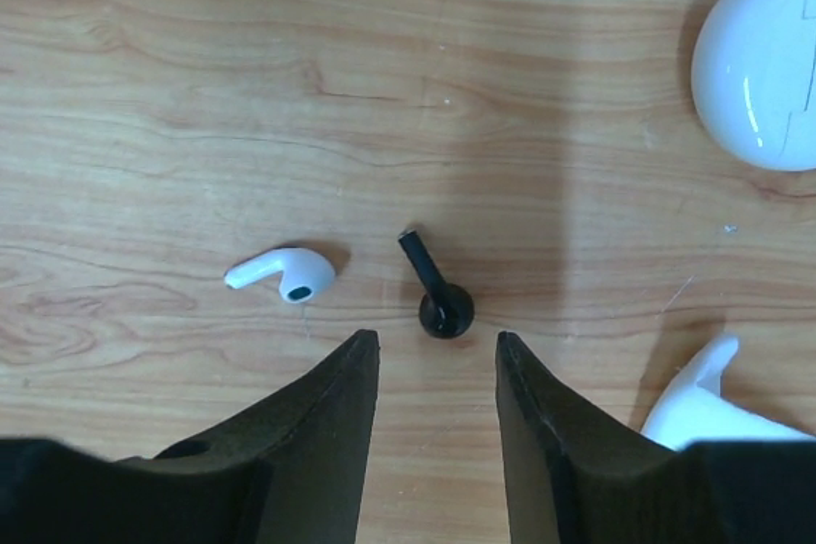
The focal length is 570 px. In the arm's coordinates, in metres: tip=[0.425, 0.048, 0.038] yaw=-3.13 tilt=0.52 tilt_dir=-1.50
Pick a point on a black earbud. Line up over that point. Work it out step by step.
Black earbud: at (446, 306)
Going straight down, the gripper lands at: (439, 326)
Gap right in the picture ≈ 0.002 m
Gap up in the picture ≈ 0.006 m
Picture right, in the arm's axes = (cos(yaw), sin(yaw)) = (cos(-3.13), sin(-3.13)) = (-1.000, -0.012)
Picture up, in the arm's axes = (-sin(yaw), cos(yaw)) = (0.012, -1.000)
Move = gap right × picture right + gap up × picture up = 0.002 × (-1.000, -0.012) + 0.006 × (0.012, -1.000) = (-0.002, -0.006) m
New position = tip + move = (0.425, 0.048) + (-0.002, -0.006) = (0.423, 0.042) m
Distance to move = √((-0.002)² + (-0.006)²) = 0.006 m
Lined up before the move (within 0.02 m)? 0.006 < 0.02, so yes
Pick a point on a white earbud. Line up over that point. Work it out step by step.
White earbud: at (308, 273)
Going straight down, the gripper lands at: (439, 326)
Gap right in the picture ≈ -0.035 m
Gap up in the picture ≈ 0.017 m
Picture right, in the arm's axes = (cos(yaw), sin(yaw)) = (cos(-3.13), sin(-3.13)) = (-1.000, -0.012)
Picture up, in the arm's axes = (-sin(yaw), cos(yaw)) = (0.012, -1.000)
Move = gap right × picture right + gap up × picture up = -0.035 × (-1.000, -0.012) + 0.017 × (0.012, -1.000) = (0.035, -0.017) m
New position = tip + move = (0.425, 0.048) + (0.035, -0.017) = (0.460, 0.031) m
Distance to move = √(0.035² + (-0.017)²) = 0.039 m
Lined up before the move (within 0.02 m)? 0.039 ≥ 0.02, so no
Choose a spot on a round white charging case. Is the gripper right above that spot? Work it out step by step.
Round white charging case: at (810, 55)
Going straight down, the gripper lands at: (439, 326)
Gap right in the picture ≈ 0.084 m
Gap up in the picture ≈ 0.072 m
Picture right, in the arm's axes = (cos(yaw), sin(yaw)) = (cos(-3.13), sin(-3.13)) = (-1.000, -0.012)
Picture up, in the arm's axes = (-sin(yaw), cos(yaw)) = (0.012, -1.000)
Move = gap right × picture right + gap up × picture up = 0.084 × (-1.000, -0.012) + 0.072 × (0.012, -1.000) = (-0.083, -0.073) m
New position = tip + move = (0.425, 0.048) + (-0.083, -0.073) = (0.342, -0.025) m
Distance to move = √((-0.083)² + (-0.073)²) = 0.111 m
Lined up (within 0.02 m)? 0.111 ≥ 0.02, so no
